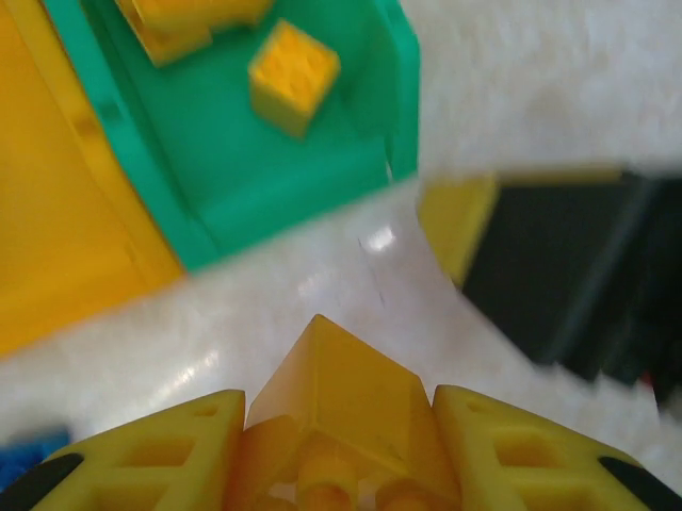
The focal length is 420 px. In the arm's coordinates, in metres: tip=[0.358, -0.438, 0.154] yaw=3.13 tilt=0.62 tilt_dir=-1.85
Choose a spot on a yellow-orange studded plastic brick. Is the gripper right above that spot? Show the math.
Yellow-orange studded plastic brick: at (341, 383)
Where the gripper would land: (337, 411)
Gap right in the picture: about -0.002 m
Gap up in the picture: about 0.009 m
Picture right, in the arm's axes = (cos(yaw), sin(yaw)) = (cos(3.13), sin(3.13)) = (-1.000, 0.012)
Picture up, in the arm's axes = (-sin(yaw), cos(yaw)) = (-0.012, -1.000)
Move = gap right * picture right + gap up * picture up = -0.002 * (-1.000, 0.012) + 0.009 * (-0.012, -1.000) = (0.002, -0.009) m
Goal = tip + move = (0.358, -0.438) + (0.002, -0.009) = (0.360, -0.447) m
Length of the move = sqrt(0.002^2 + (-0.009)^2) = 0.009 m
Lined up (within 0.02 m)? 0.009 < 0.02, so yes
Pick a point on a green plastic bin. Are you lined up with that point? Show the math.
Green plastic bin: at (266, 202)
Where the gripper would land: (337, 411)
Gap right in the picture: about -0.015 m
Gap up in the picture: about 0.071 m
Picture right, in the arm's axes = (cos(yaw), sin(yaw)) = (cos(3.13), sin(3.13)) = (-1.000, 0.012)
Picture up, in the arm's axes = (-sin(yaw), cos(yaw)) = (-0.012, -1.000)
Move = gap right * picture right + gap up * picture up = -0.015 * (-1.000, 0.012) + 0.071 * (-0.012, -1.000) = (0.014, -0.071) m
Goal = tip + move = (0.358, -0.438) + (0.014, -0.071) = (0.372, -0.509) m
Length of the move = sqrt(0.014^2 + (-0.071)^2) = 0.072 m
Lined up (within 0.02 m)? 0.072 >= 0.02, so no
